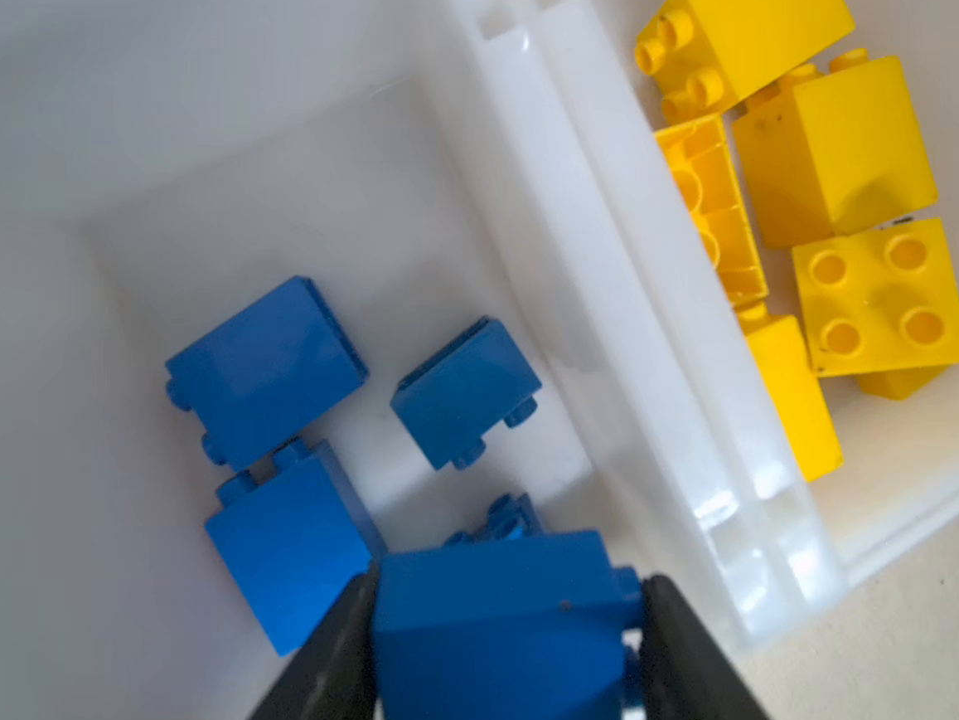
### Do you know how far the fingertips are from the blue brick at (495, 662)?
0.012 m

